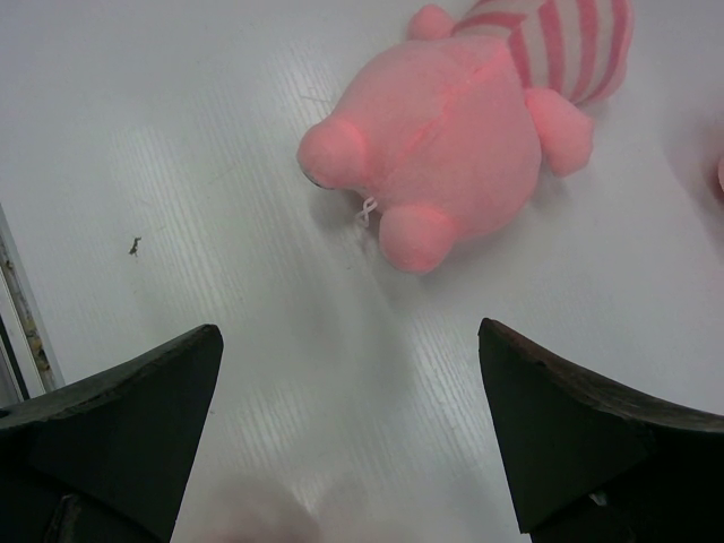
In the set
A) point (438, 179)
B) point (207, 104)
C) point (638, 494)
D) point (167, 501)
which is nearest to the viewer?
point (638, 494)

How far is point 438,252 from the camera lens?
0.221m

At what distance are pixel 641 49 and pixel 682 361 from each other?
0.680 feet

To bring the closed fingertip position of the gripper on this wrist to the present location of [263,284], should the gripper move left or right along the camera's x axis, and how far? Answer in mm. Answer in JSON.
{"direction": "left", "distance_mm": 58}

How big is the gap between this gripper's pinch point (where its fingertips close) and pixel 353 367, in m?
0.134

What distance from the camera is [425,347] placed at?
279mm

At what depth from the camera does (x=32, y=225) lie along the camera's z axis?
285 millimetres

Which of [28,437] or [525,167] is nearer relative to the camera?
[28,437]

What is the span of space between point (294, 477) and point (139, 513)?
0.191 m

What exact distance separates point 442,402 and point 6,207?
30.6 centimetres

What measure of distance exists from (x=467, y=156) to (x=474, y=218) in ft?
0.101

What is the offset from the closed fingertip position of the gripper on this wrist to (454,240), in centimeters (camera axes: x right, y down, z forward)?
(5.1, -3.7, 7.8)

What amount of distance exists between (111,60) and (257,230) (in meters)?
0.153

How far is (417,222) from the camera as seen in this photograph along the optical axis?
218mm

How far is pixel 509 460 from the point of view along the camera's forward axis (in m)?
0.118

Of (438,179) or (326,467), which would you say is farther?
(326,467)

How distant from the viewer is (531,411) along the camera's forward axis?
0.102 metres

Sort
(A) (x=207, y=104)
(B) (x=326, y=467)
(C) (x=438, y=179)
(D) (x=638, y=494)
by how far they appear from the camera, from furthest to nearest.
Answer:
(A) (x=207, y=104) → (B) (x=326, y=467) → (C) (x=438, y=179) → (D) (x=638, y=494)

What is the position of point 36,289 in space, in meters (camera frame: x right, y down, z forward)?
(-0.208, 0.009, 0.281)

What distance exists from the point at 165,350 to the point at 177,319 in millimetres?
178

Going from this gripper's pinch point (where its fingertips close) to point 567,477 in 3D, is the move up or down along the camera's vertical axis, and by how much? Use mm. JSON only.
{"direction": "down", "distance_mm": 20}

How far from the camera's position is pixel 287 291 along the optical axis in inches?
11.08

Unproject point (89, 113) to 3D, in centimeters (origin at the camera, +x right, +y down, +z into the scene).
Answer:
(-18.1, -10.6, 29.2)

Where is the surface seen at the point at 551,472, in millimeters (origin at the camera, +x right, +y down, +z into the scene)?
(39, 41, 92)

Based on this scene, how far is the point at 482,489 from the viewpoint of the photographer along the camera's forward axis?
27.1cm

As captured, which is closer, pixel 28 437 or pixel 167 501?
pixel 28 437

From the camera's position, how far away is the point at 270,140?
290 mm
